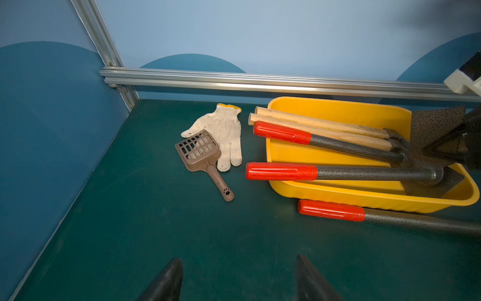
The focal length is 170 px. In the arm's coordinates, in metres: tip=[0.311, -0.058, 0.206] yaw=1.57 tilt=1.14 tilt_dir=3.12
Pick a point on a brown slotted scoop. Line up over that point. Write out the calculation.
Brown slotted scoop: at (200, 153)
Where the gripper would land: (232, 288)
Gap right in the picture ≈ -0.073 m
Gap up in the picture ≈ 0.222 m
Picture right, in the arm's axes = (cos(yaw), sin(yaw)) = (cos(1.57), sin(1.57)) = (0.001, 1.000)
Picture up, in the arm's axes = (-sin(yaw), cos(yaw)) = (-1.000, 0.001)
Move = gap right × picture right + gap up × picture up = -0.073 × (0.001, 1.000) + 0.222 × (-1.000, 0.001) = (-0.222, -0.073) m
Target = tip + move = (0.311, -0.058) + (-0.222, -0.073) = (0.089, -0.131) m
Length of the move = √((-0.222)² + (-0.073)²) = 0.234 m
Lined up before the move (within 0.02 m)? 0.234 ≥ 0.02, so no
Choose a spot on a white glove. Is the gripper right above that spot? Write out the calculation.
White glove: at (223, 127)
Where the gripper would land: (232, 288)
Gap right in the picture ≈ -0.027 m
Gap up in the picture ≈ 0.317 m
Picture right, in the arm's axes = (cos(yaw), sin(yaw)) = (cos(1.57), sin(1.57)) = (0.001, 1.000)
Picture up, in the arm's axes = (-sin(yaw), cos(yaw)) = (-1.000, 0.001)
Move = gap right × picture right + gap up × picture up = -0.027 × (0.001, 1.000) + 0.317 × (-1.000, 0.001) = (-0.317, -0.027) m
Target = tip + move = (0.311, -0.058) + (-0.317, -0.027) = (-0.006, -0.085) m
Length of the move = √((-0.317)² + (-0.027)²) = 0.318 m
Lined up (within 0.02 m)? 0.318 ≥ 0.02, so no
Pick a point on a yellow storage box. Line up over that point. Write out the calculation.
Yellow storage box: at (338, 106)
Where the gripper would land: (232, 288)
Gap right in the picture ≈ 0.254 m
Gap up in the picture ≈ 0.336 m
Picture right, in the arm's axes = (cos(yaw), sin(yaw)) = (cos(1.57), sin(1.57)) = (0.001, 1.000)
Picture up, in the arm's axes = (-sin(yaw), cos(yaw)) = (-1.000, 0.001)
Move = gap right × picture right + gap up × picture up = 0.254 × (0.001, 1.000) + 0.336 × (-1.000, 0.001) = (-0.336, 0.254) m
Target = tip + move = (0.311, -0.058) + (-0.336, 0.254) = (-0.025, 0.196) m
Length of the move = √((-0.336)² + 0.254²) = 0.421 m
Lined up before the move (within 0.02 m)? 0.421 ≥ 0.02, so no
